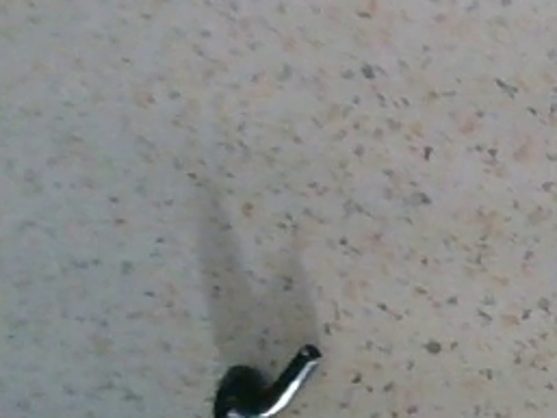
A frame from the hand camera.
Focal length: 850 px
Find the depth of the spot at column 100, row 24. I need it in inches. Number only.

11.3

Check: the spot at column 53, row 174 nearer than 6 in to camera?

Nope

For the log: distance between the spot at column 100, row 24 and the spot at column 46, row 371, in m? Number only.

0.111

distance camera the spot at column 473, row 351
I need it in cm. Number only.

20.1

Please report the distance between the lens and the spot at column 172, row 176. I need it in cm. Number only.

26.2

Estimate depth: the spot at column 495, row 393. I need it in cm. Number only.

19.7

